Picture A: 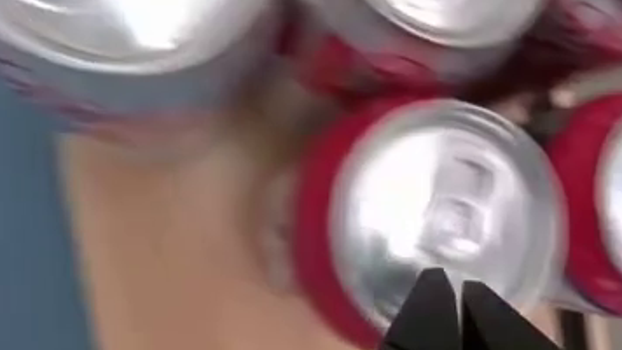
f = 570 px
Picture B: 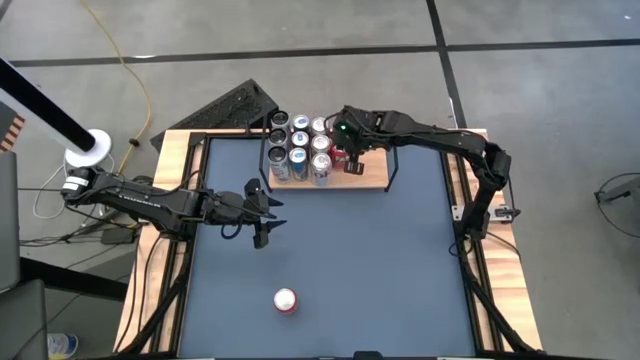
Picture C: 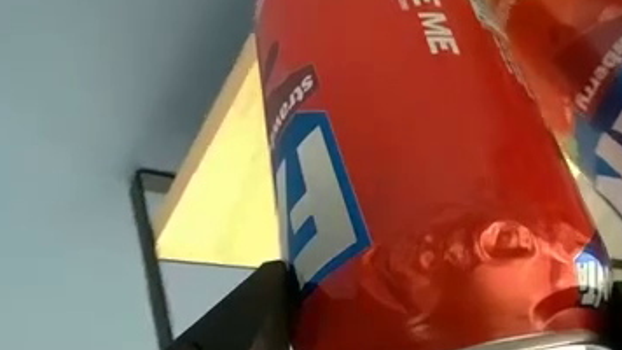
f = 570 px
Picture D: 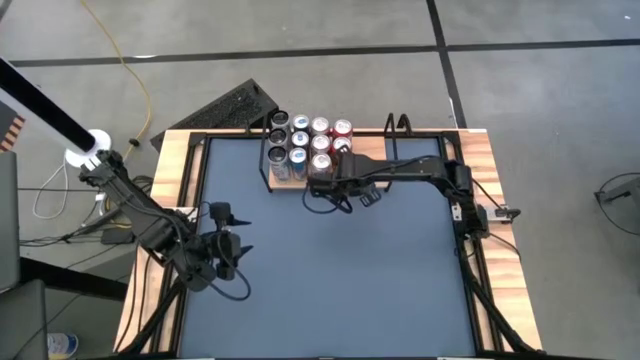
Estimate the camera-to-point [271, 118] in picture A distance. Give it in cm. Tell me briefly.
Estimated at 25 cm.
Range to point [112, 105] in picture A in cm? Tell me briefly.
Its depth is about 12 cm.
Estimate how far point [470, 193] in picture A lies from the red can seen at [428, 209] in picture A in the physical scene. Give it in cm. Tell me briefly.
Somewhere around 1 cm.
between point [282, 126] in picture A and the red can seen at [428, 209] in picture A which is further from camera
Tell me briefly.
My answer is point [282, 126] in picture A.
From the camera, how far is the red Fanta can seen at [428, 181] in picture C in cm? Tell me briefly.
Its depth is about 9 cm.
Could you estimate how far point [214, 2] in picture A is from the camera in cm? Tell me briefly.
Around 12 cm.
